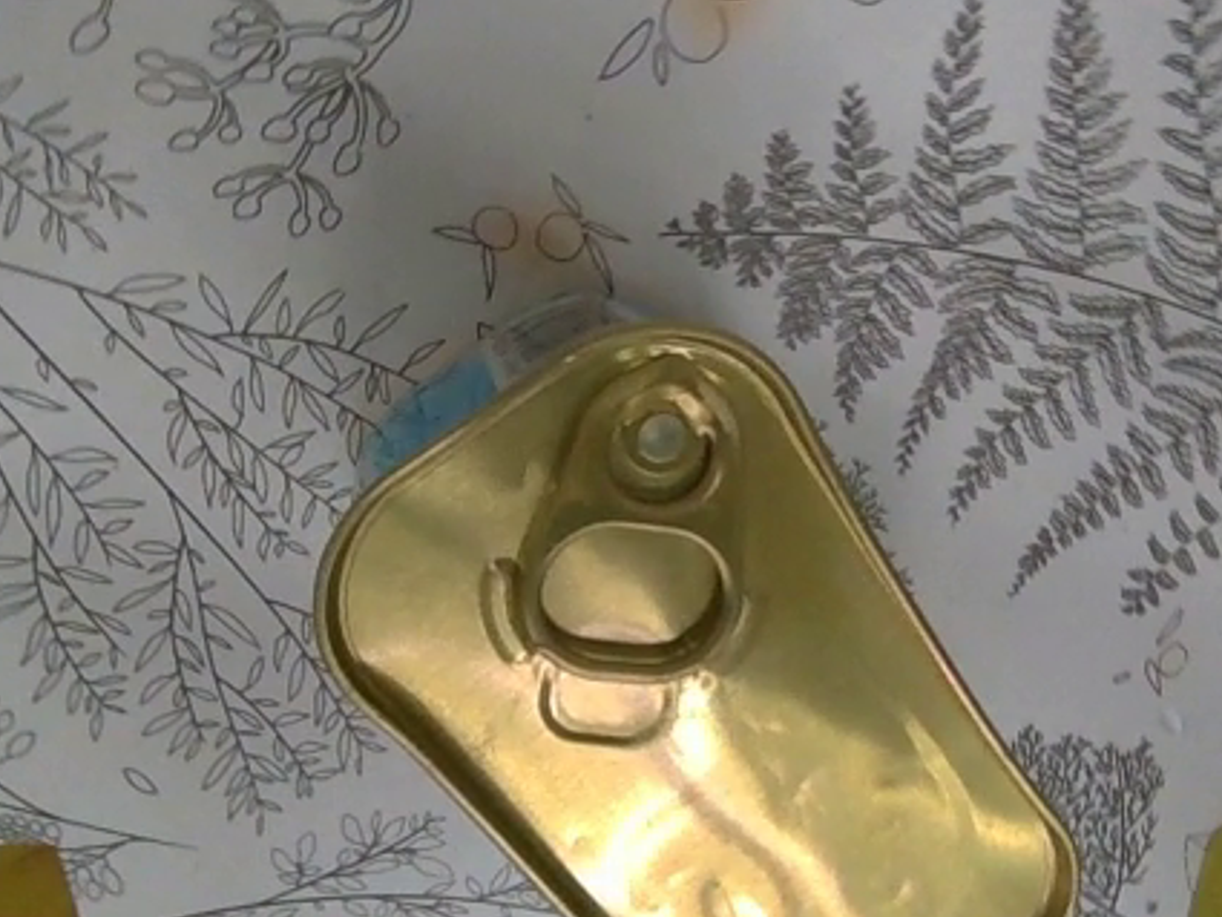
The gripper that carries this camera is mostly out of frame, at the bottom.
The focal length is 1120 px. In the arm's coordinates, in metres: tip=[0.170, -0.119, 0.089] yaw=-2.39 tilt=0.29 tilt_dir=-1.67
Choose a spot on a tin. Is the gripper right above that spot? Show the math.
Tin: at (616, 605)
Where the gripper would land: (570, 730)
Gap right in the picture ≈ 0.004 m
Gap up in the picture ≈ 0.015 m
Picture right, in the arm's axes = (cos(yaw), sin(yaw)) = (cos(-2.39), sin(-2.39)) = (-0.731, -0.683)
Picture up, in the arm's axes = (-sin(yaw), cos(yaw)) = (0.683, -0.731)
Move = gap right · picture right + gap up · picture up = 0.004 · (-0.731, -0.683) + 0.015 · (0.683, -0.731) = (0.007, -0.014) m
Goal = tip + move = (0.170, -0.119) + (0.007, -0.014) = (0.177, -0.133) m
Length of the move = √(0.007² + (-0.014)²) = 0.016 m
Lined up (within 0.02 m)? 0.016 < 0.02, so yes
